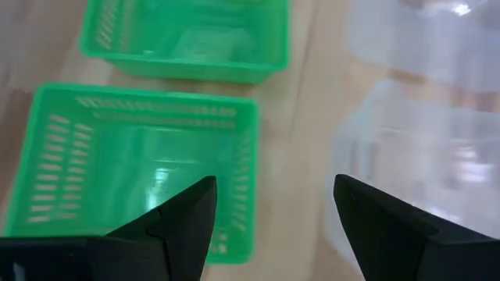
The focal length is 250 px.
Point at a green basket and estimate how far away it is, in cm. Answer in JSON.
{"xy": [216, 40], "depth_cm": 25.0}
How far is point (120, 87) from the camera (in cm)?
23.3
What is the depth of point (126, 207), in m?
0.217
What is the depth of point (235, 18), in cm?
25.7
